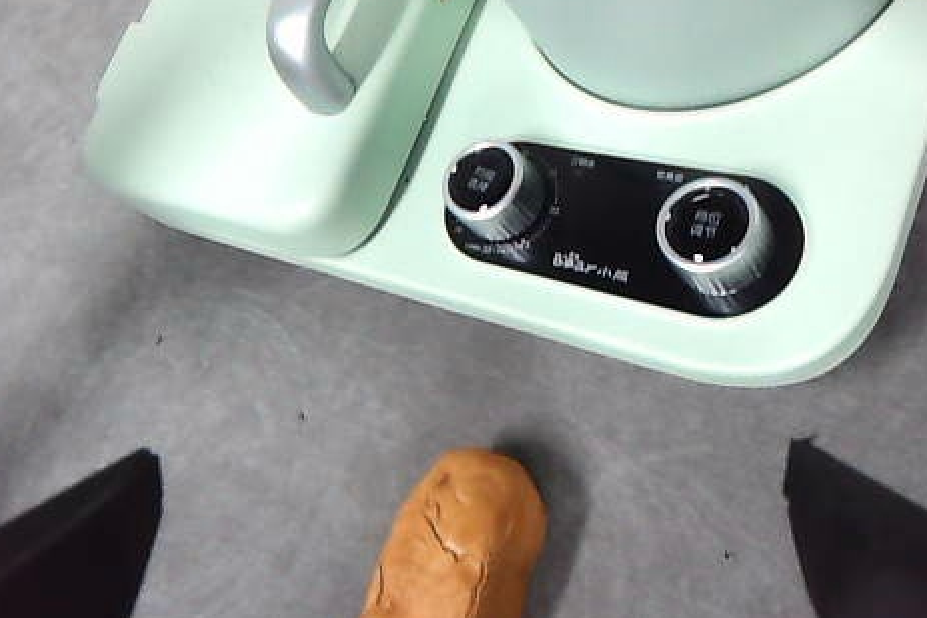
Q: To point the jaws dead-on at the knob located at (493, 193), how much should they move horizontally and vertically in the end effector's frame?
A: Go 0.7 cm to the right and 2.2 cm down.
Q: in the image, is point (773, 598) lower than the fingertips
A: Yes.
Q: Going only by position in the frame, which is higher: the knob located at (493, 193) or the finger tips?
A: In the frame, the knob located at (493, 193) appears higher than the finger tips.
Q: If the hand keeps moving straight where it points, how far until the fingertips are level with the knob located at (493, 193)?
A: About 20.5 cm along the axis.
